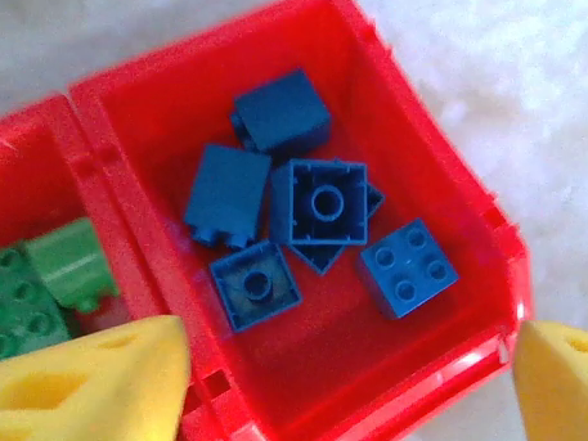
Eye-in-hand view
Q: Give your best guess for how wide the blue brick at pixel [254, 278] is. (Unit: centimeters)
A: 3.3 cm
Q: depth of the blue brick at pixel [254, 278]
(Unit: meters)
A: 0.233 m
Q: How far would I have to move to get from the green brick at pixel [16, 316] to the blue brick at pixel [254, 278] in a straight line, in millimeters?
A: 100 mm
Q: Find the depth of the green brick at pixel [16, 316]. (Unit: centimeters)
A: 21.2 cm
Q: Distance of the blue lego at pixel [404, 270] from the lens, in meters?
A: 0.216 m
